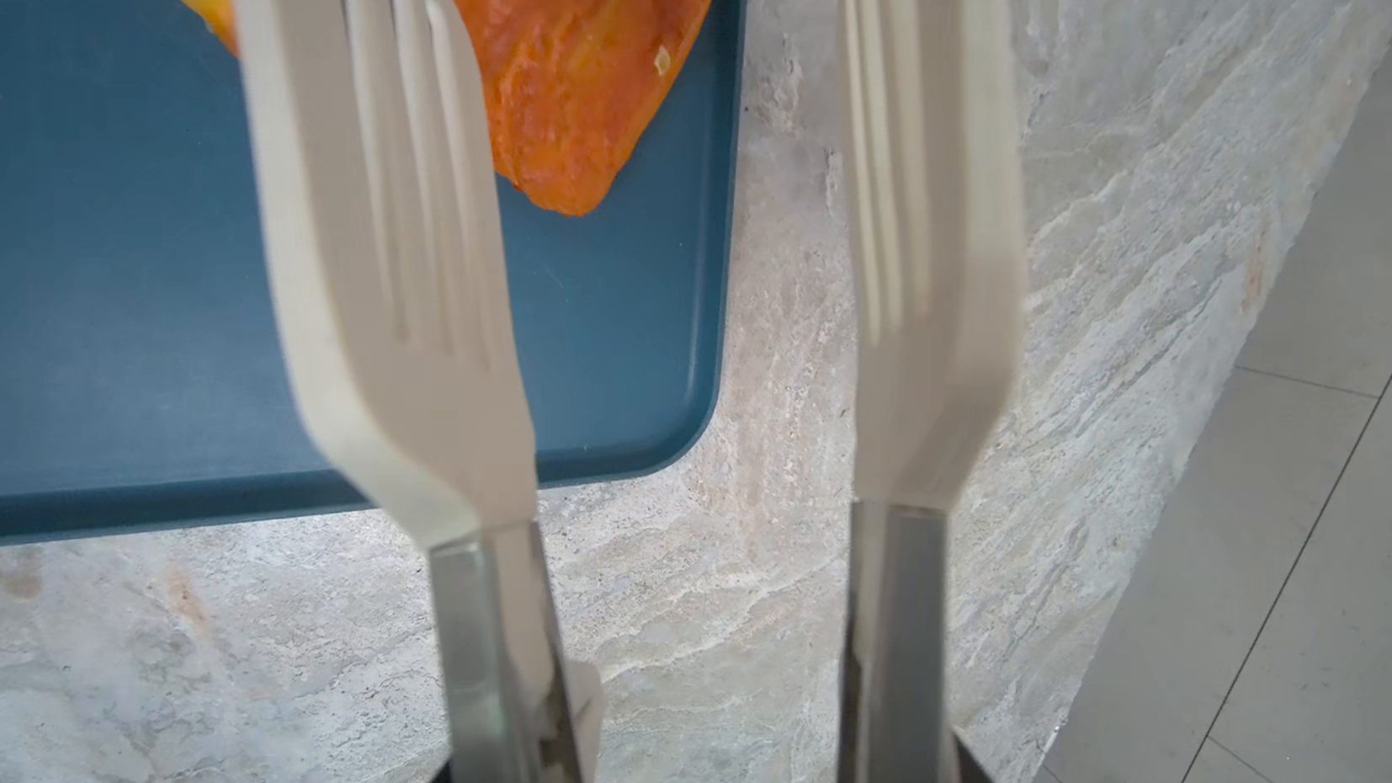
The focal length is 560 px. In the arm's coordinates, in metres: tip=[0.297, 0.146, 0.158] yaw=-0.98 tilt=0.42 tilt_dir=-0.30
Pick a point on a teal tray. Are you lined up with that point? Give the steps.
Teal tray: at (94, 256)
Where the gripper would land: (574, 424)
Gap right in the picture ≈ -0.133 m
Gap up in the picture ≈ 0.065 m
Picture right, in the arm's axes = (cos(yaw), sin(yaw)) = (cos(-0.98), sin(-0.98)) = (0.557, -0.830)
Picture up, in the arm's axes = (-sin(yaw), cos(yaw)) = (0.830, 0.557)
Move = gap right * picture right + gap up * picture up = -0.133 * (0.557, -0.830) + 0.065 * (0.830, 0.557) = (-0.020, 0.147) m
Target = tip + move = (0.297, 0.146) + (-0.020, 0.147) = (0.277, 0.293) m
Length of the move = sqrt((-0.020)^2 + 0.147^2) = 0.148 m
Lined up (within 0.02 m)? 0.148 >= 0.02, so no
